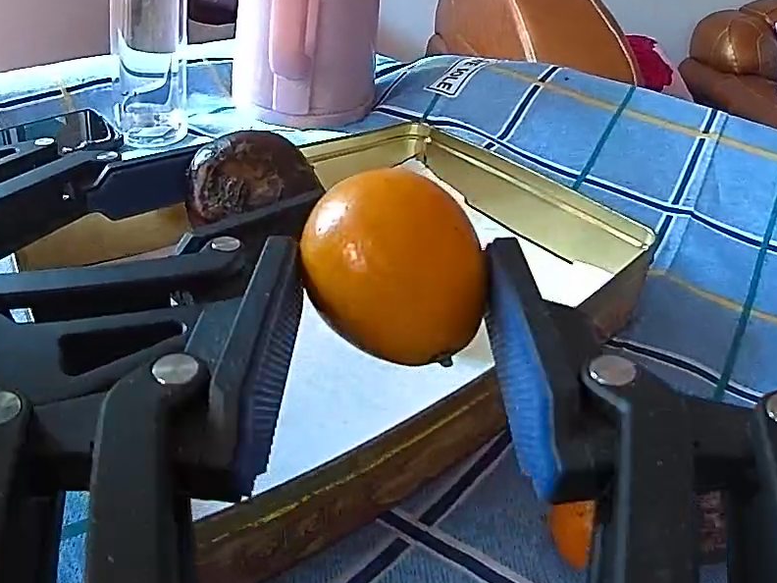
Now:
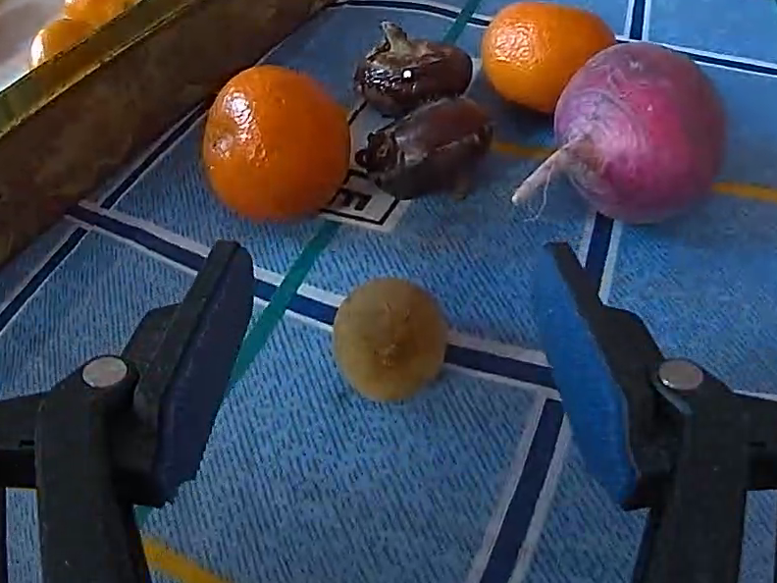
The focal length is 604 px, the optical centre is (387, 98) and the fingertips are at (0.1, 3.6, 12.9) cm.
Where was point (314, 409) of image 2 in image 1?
out of view
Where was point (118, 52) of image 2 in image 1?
[484, 396]
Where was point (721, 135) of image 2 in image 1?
out of view
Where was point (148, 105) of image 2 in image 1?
[478, 430]
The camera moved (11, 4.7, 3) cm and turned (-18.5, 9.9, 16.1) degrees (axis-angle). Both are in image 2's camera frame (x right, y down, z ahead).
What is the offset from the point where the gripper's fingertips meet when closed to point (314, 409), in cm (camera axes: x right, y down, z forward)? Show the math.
Same point in image 1: out of view, so can't triangulate
Depth by eye ≈ 13.0 cm
Right of the camera ≈ -1.8 cm
Down from the camera ≈ 7.4 cm
From the fingertips = (right, down, depth) − fingertips = (-1.8, 7.4, 13.0) − (0.1, 3.6, 12.9) = (-1.9, 3.8, 0.1) cm
Would closing now pinch that exact spot? no
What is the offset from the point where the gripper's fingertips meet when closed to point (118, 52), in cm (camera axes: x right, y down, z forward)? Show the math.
Same point in image 1: (484, 396)
Lens distortion: too large to triangulate
Depth by eye ≈ 19.3 cm
Right of the camera ≈ -9.3 cm
Down from the camera ≈ -1.6 cm
From the fingertips = (right, down, depth) − fingertips = (-9.3, -1.6, 19.3) − (0.1, 3.6, 12.9) = (-9.4, -5.2, 6.4) cm
Would closing now pinch that exact spot? no
